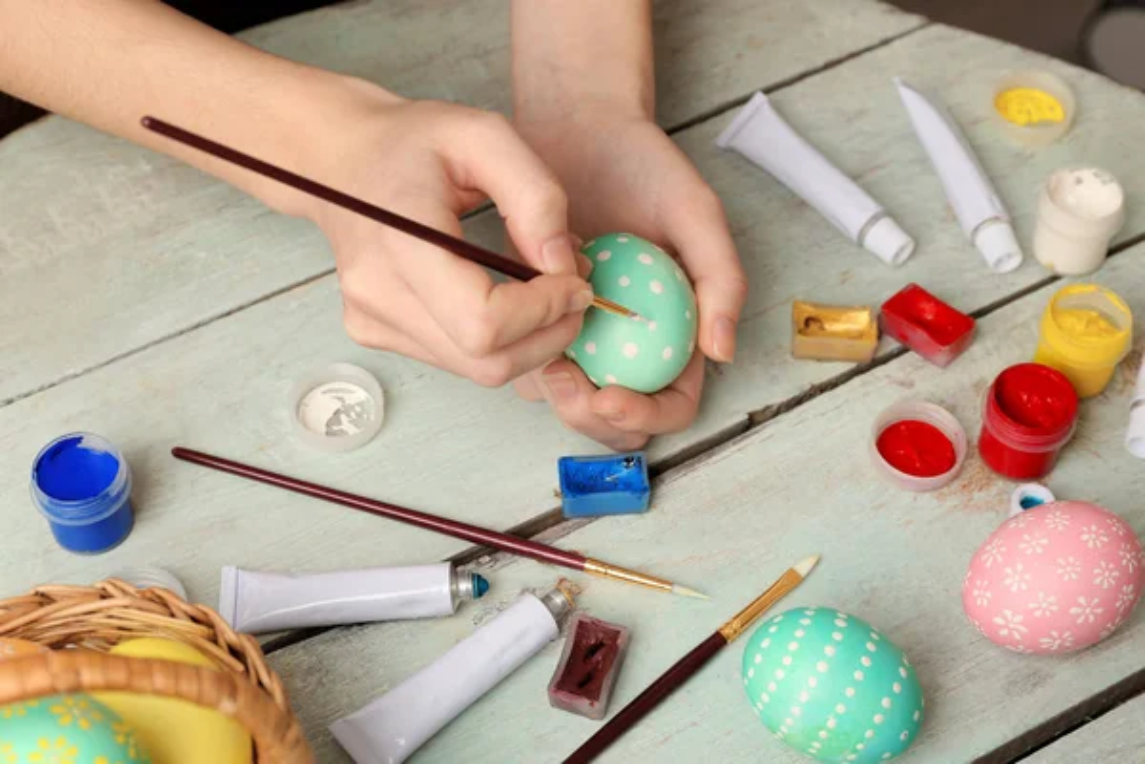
How far from the painted egg at (1054,579) is the brown paintbrush at (367,209)?
Answer:
approximately 237 mm
Set the gripper width for the teal egg with white dots at (636,337): how wide is it?
Answer:
approximately 37 mm
Not the length, the width: how wide is the painted egg at (1054,579)?
Answer:
approximately 45 mm
